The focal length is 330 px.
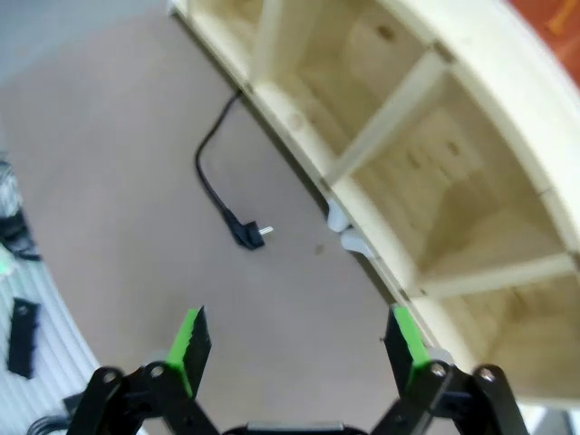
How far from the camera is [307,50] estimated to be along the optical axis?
0.444 meters

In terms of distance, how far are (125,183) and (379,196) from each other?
36.8 cm

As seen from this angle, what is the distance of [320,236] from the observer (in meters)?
0.491

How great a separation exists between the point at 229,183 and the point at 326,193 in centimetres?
14.3

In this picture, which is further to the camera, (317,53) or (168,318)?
(317,53)

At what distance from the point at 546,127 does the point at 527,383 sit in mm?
329

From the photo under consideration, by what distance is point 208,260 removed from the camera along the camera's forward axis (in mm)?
440

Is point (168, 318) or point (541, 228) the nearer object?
point (541, 228)

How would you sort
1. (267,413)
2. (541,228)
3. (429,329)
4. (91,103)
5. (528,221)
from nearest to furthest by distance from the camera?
(541,228)
(528,221)
(267,413)
(429,329)
(91,103)

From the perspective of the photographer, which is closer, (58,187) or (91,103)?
(58,187)

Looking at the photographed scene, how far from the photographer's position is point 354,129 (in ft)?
1.569

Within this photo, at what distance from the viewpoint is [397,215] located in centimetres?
45.3

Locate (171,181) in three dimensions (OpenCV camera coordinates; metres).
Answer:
(-0.173, -0.063, 0.456)

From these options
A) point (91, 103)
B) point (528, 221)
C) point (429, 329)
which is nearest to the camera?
point (528, 221)

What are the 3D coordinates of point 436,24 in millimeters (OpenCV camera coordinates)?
(108, -149, 196)

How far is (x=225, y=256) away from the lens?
0.447 metres

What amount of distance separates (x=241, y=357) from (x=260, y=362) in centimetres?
2.7

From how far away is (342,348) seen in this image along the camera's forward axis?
452mm

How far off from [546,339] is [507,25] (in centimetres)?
41.9

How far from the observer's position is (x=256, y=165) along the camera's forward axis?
19.52 inches

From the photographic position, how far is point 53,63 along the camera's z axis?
1.494 ft

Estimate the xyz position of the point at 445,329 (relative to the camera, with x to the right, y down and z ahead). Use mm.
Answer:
(225, 152, 427)

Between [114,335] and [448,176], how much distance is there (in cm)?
54.1
